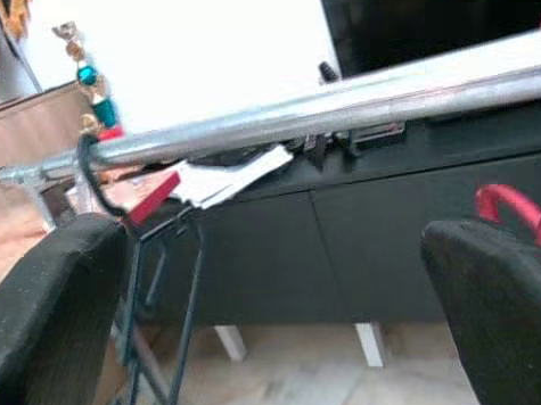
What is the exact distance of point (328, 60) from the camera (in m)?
1.12

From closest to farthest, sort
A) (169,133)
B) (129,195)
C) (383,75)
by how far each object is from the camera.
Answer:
(383,75), (169,133), (129,195)

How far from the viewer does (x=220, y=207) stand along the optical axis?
3.132ft

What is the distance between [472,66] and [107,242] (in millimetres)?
135

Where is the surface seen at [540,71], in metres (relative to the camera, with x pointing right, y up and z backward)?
(0.085, 0.041, -0.149)

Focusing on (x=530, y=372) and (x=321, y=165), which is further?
(x=321, y=165)

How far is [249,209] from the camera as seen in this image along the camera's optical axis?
0.93 m

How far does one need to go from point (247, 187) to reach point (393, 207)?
285 mm

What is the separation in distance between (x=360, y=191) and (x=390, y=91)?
26.54 inches

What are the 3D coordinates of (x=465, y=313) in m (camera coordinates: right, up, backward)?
(0.037, -0.021, -0.089)

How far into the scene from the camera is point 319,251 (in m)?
0.93

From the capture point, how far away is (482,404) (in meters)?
0.09

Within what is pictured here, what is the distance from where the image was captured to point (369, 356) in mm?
1084

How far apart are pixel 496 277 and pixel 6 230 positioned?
0.84 meters

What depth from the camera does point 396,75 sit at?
17.7 cm

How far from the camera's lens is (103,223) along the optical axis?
89 mm

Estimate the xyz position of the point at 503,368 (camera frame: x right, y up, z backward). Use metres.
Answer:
(0.038, -0.027, -0.078)

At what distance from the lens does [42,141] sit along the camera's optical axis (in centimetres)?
133.9

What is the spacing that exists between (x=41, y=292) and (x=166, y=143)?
206 mm

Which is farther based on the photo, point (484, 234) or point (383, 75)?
point (383, 75)

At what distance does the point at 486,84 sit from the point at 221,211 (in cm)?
81.9

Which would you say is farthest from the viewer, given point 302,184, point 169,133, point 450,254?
point 302,184

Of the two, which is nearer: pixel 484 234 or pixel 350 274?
pixel 484 234
